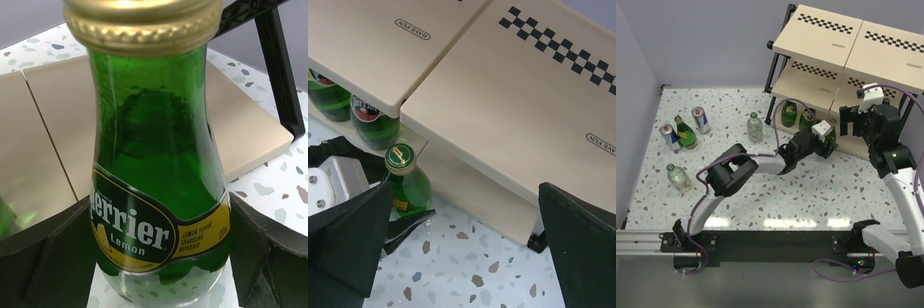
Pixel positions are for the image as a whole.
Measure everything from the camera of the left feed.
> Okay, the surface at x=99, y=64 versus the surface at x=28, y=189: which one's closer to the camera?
the surface at x=99, y=64
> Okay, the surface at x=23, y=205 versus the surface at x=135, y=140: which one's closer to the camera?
the surface at x=135, y=140
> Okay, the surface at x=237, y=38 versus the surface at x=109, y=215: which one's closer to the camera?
the surface at x=109, y=215
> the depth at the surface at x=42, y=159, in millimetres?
approximately 244 mm
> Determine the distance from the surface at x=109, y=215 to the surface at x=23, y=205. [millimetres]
approximately 155 mm
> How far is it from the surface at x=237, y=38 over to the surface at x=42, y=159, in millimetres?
approximately 369 mm
